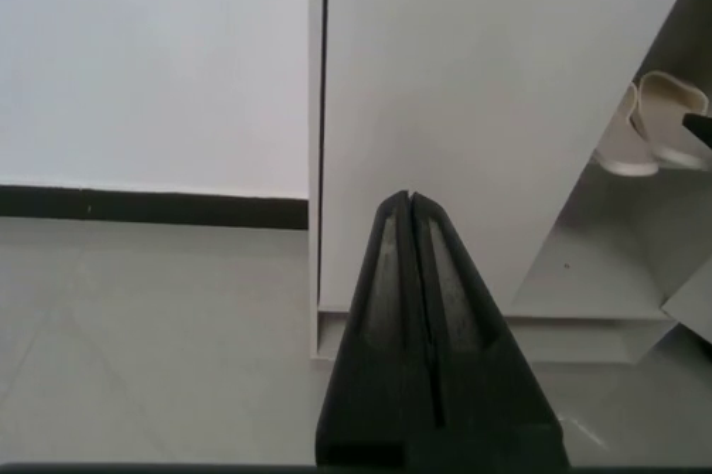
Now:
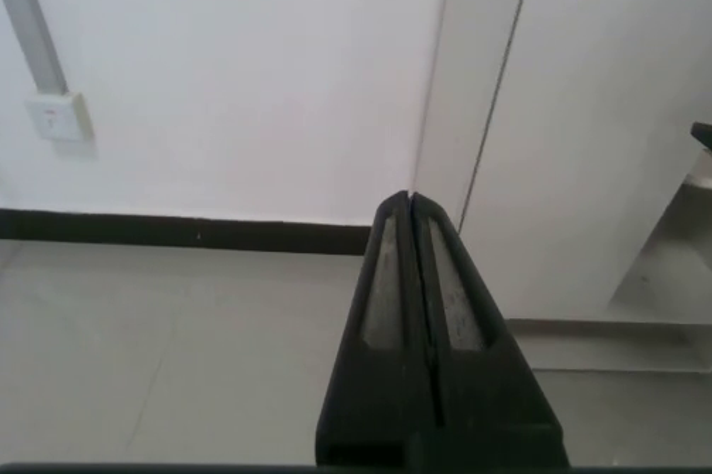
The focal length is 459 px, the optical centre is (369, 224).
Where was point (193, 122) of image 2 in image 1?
[46, 82]
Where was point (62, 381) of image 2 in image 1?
out of view
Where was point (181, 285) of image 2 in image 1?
[61, 262]
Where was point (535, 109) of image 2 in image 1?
[366, 78]
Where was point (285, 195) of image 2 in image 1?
[170, 165]
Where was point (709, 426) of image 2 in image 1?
[626, 424]
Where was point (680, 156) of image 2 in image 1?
[567, 136]
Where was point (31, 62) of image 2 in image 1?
out of view
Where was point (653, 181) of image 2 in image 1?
[538, 165]
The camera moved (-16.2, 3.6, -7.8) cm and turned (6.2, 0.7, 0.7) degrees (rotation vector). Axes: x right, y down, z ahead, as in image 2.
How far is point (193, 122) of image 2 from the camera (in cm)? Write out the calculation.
In image 1: (46, 82)
Lens distortion: small
With the camera's turn undone = (46, 82) rotated by (-6.2, -0.7, -0.7) degrees = (45, 138)
Disparity in x = 45 - 193 = -148 px
Pixels from centre = 45 - 369 = -324 px
Depth = (focal length · move right - pixels from centre · move ahead) / disparity = (459 · (-16.2) - (-324) · (-7.8)) / (-148) = (-7435.8 - 2527.2) / (-148) = -9963 / (-148) = 67.3 cm
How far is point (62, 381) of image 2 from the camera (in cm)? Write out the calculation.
In image 1: out of view, so can't triangulate
Depth by eye ≈ 60.8 cm
